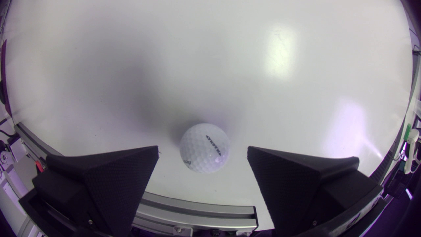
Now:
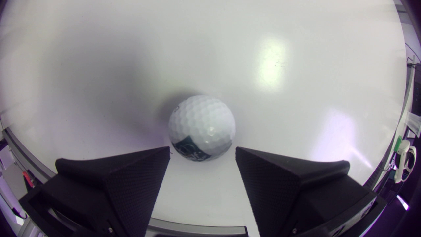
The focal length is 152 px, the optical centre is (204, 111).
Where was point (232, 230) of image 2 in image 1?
[240, 210]
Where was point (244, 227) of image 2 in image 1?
[253, 207]
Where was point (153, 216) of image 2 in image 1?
[161, 193]
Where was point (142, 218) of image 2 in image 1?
on the gripper
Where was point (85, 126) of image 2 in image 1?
[98, 102]
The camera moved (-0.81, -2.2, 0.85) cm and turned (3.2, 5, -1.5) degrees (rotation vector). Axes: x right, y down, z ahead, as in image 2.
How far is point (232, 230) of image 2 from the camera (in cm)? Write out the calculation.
In image 1: (240, 210)
Lens distortion: too large to triangulate
Estimated depth ≈ 16.9 cm
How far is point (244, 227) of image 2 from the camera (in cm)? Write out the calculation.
In image 1: (253, 207)
Lens distortion: too large to triangulate
Estimated depth ≈ 17.7 cm
